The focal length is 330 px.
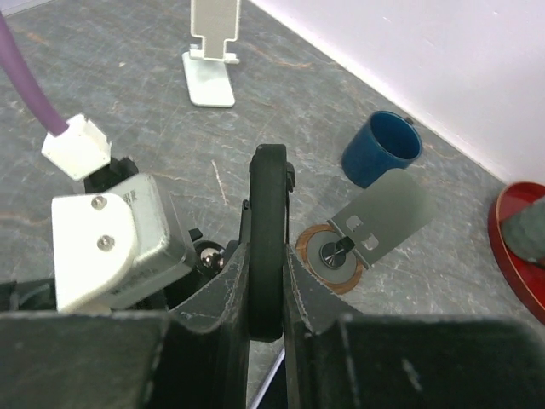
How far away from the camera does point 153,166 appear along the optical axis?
41.4cm

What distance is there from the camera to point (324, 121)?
55.6 centimetres

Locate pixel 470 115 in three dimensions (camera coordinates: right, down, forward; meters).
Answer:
(0.377, -0.170, 0.624)

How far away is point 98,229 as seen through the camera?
12.1cm

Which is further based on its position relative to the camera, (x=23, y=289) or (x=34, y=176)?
(x=34, y=176)

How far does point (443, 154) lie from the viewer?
0.621 meters

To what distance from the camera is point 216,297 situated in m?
0.087

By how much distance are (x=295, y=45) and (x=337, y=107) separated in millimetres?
161

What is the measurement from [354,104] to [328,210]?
24.7 centimetres

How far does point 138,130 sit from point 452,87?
1.805ft

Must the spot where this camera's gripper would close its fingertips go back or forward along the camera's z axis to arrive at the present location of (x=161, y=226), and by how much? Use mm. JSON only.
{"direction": "back", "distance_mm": 28}

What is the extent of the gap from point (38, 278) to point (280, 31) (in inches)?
22.74

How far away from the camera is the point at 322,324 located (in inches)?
2.67

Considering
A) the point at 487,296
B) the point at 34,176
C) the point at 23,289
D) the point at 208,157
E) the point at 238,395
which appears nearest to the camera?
the point at 238,395

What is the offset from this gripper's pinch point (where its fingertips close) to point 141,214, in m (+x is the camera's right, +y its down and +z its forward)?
(-0.046, -0.017, -0.025)

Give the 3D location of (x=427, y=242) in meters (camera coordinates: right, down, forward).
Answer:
(0.235, 0.056, 0.500)

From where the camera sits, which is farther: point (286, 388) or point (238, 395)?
point (286, 388)

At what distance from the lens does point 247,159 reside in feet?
1.528

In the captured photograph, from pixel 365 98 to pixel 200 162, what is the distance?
0.361m

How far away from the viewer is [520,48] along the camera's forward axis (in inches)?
20.66

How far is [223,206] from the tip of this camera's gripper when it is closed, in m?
0.276

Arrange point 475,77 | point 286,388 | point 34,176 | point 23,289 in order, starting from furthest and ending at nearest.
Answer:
point 475,77, point 34,176, point 286,388, point 23,289

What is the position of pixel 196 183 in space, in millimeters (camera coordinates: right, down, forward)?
(-94, -27, 421)

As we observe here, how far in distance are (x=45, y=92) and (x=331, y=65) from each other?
0.480 meters

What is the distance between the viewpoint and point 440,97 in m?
0.629

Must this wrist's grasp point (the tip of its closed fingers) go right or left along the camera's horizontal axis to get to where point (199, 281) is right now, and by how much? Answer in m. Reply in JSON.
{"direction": "left", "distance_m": 0.042}

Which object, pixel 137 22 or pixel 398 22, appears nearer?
pixel 137 22
